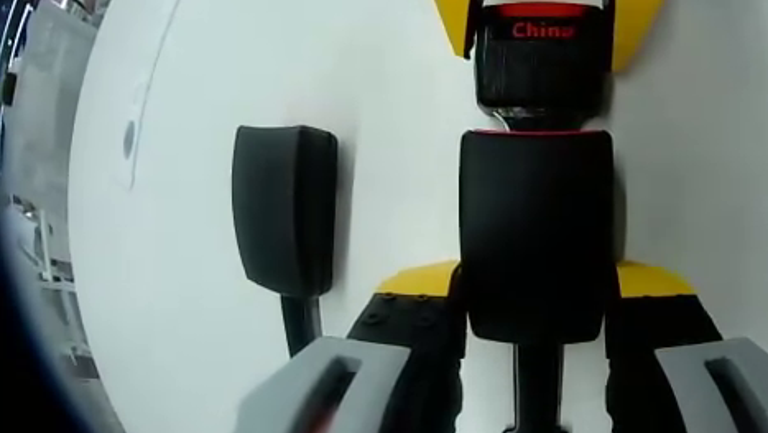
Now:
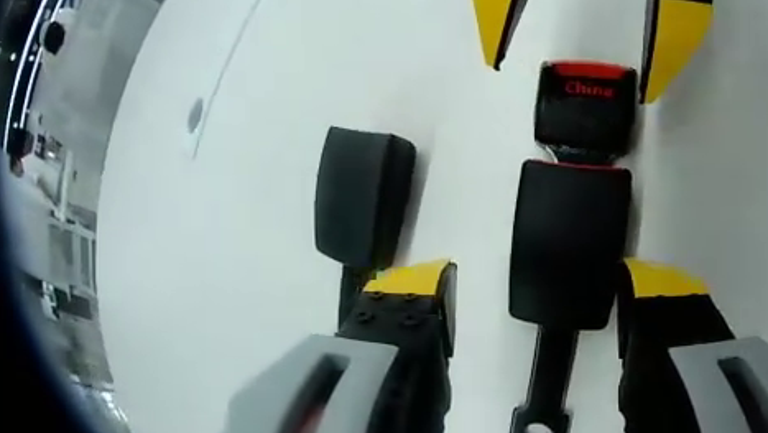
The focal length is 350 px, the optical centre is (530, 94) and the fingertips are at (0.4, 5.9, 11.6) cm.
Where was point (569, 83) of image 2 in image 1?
[517, 25]
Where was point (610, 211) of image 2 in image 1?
[592, 186]
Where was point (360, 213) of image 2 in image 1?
[279, 227]
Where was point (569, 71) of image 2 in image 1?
[516, 12]
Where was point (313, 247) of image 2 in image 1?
[243, 272]
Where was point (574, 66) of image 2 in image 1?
[522, 6]
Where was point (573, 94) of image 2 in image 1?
[522, 38]
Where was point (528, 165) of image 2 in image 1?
[470, 137]
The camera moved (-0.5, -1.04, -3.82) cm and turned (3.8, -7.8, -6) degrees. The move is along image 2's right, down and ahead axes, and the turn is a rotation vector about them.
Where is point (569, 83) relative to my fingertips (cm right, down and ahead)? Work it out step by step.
Match in image 1: (517, 25)
Lens distortion: small
Without the rotation = (517, 25) rotated by (-3.8, 7.8, 6) degrees = (571, 50)
Parallax in y = 50 - 83 = -33 px
Pixels from centre = 50 - 94 = -44 px
Depth = (focal length * move down - pixels from centre * move ahead) / parallax = (350 * (-1.04) - (-44) * (-3.82)) / (-33) = (-364 - 168.08) / (-33) = -532.08 / (-33) = 16.1 cm
Right of the camera = (x - centre x) * depth / focal length = (569 - 530) * 16.1 / 350 = 1.8 cm
Down from the camera = (y - centre y) * depth / focal length = (83 - 94) * 16.1 / 350 = -0.5 cm
From the fingertips = (right, down, depth) - fingertips = (1.8, -0.5, 16.1) - (0.4, 5.9, 11.6) = (1.4, -6.4, 4.5) cm
Between the fingers? no
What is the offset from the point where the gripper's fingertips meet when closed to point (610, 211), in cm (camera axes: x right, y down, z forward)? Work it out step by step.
Match in image 1: (592, 186)
Lens distortion: too large to triangulate
Depth ≈ 14.1 cm
Right of the camera ≈ 3.4 cm
Down from the camera ≈ 5.0 cm
From the fingertips = (right, down, depth) - fingertips = (3.4, 5.0, 14.1) - (0.4, 5.9, 11.6) = (3.0, -0.9, 2.5) cm
Between the fingers? no
